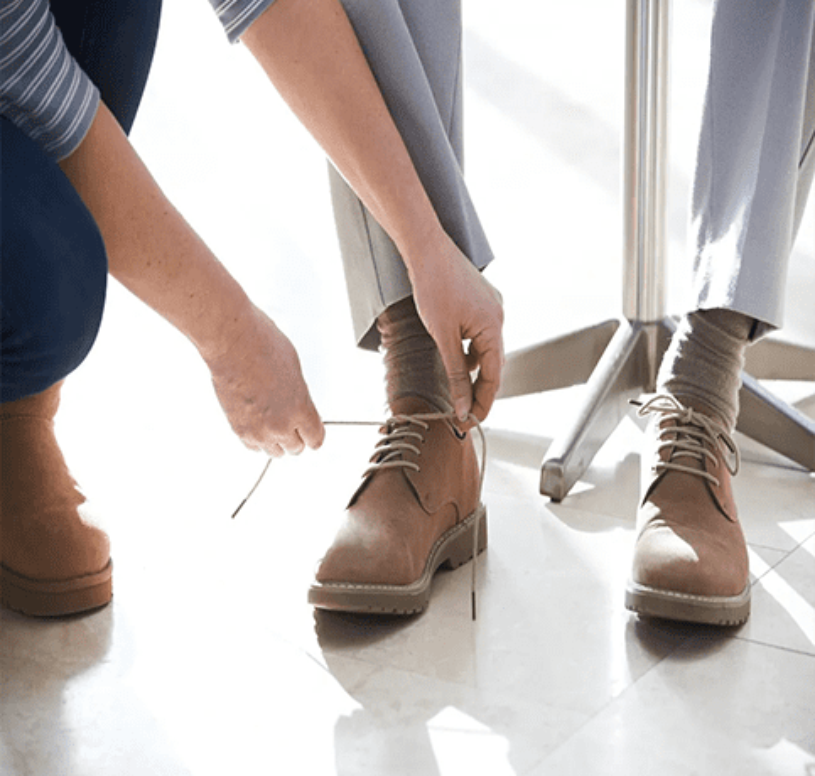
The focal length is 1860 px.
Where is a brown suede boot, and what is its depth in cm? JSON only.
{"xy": [689, 522], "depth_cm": 194.2}
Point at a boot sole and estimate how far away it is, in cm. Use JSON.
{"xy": [414, 591], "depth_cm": 191.8}
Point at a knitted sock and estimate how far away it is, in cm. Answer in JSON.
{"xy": [707, 361], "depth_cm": 204.7}
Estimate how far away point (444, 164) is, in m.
1.96
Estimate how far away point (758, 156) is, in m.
2.05
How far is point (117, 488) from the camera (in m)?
2.32
